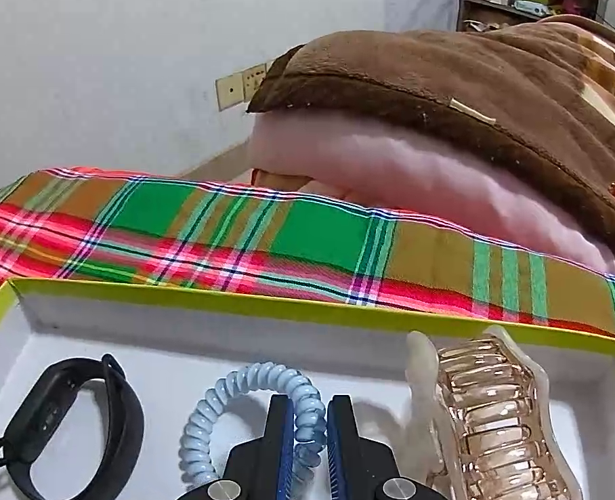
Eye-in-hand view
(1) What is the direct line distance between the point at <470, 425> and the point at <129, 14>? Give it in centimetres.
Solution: Approx. 96.6 centimetres.
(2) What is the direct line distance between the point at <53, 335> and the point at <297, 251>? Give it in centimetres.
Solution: Approx. 13.1 centimetres.
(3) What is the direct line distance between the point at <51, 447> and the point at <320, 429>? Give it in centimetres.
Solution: Approx. 11.1 centimetres.
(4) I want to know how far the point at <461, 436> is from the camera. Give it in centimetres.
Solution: Approx. 9.1 centimetres.
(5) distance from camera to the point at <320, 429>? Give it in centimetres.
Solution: Approx. 12.8 centimetres.
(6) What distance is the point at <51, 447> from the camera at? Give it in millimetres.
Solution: Approx. 133 millimetres.
